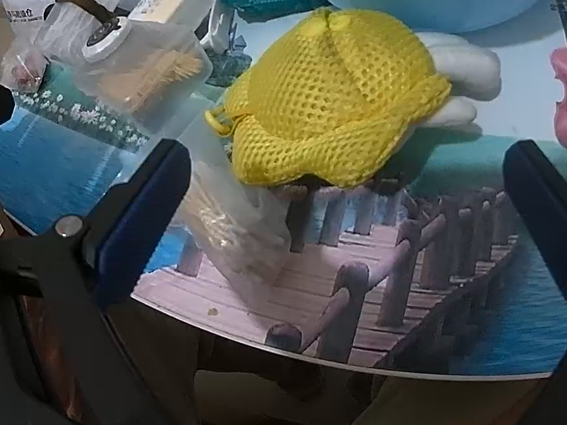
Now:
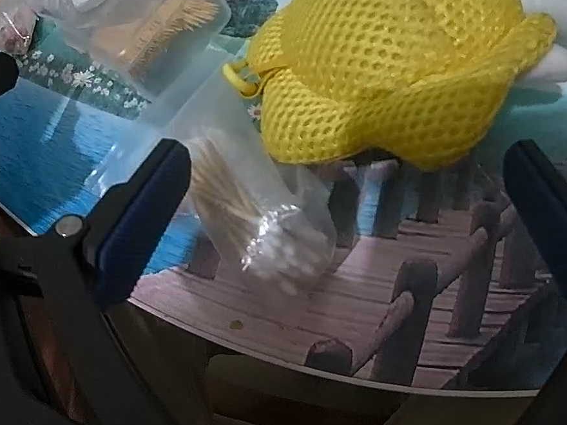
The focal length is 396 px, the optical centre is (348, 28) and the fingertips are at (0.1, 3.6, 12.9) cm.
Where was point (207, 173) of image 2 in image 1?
[193, 195]
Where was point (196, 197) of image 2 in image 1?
[185, 212]
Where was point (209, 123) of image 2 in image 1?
[194, 156]
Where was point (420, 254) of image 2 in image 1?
[355, 259]
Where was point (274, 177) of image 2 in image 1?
[242, 196]
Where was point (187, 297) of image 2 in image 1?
[175, 291]
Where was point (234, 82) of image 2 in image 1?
[212, 124]
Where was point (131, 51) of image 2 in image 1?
[134, 98]
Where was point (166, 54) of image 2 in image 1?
[161, 100]
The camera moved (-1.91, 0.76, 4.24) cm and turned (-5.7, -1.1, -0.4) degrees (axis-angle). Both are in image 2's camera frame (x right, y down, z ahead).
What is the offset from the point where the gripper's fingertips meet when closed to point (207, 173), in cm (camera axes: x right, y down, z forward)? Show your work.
Same point in image 1: (193, 195)
Lens distortion: too large to triangulate
Estimated depth ≈ 11.5 cm
Right of the camera ≈ -4.5 cm
Down from the camera ≈ 4.6 cm
Offset = (right, down, depth) − fingertips = (-4.5, 4.6, 11.5) − (0.1, 3.6, 12.9) = (-4.6, 1.0, -1.4) cm
Between the fingers? maybe
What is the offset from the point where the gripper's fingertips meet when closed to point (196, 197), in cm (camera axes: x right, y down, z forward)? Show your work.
Same point in image 1: (185, 212)
Lens distortion: too large to triangulate
Estimated depth ≈ 11.3 cm
Right of the camera ≈ -4.9 cm
Down from the camera ≈ 5.4 cm
Offset = (right, down, depth) − fingertips = (-4.9, 5.4, 11.3) − (0.1, 3.6, 12.9) = (-5.0, 1.8, -1.6) cm
Between the fingers? no
